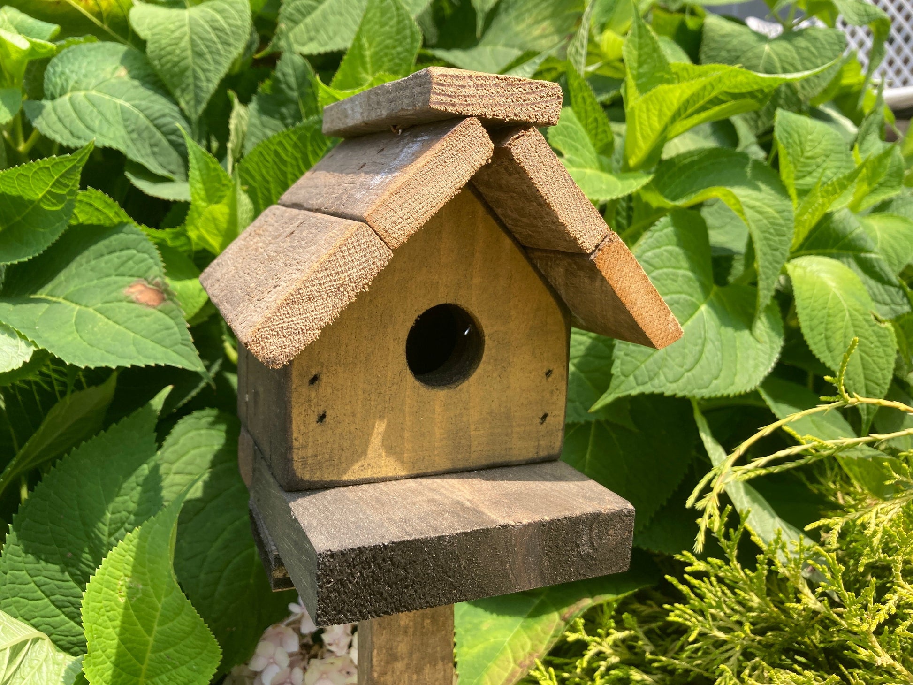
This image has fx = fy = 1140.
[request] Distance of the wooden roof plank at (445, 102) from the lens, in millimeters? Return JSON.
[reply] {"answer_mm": 378}
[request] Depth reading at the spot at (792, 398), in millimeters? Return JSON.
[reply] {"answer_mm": 581}
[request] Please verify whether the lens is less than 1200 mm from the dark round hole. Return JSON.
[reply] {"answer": true}
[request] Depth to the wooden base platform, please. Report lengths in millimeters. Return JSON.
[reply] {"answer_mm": 383}
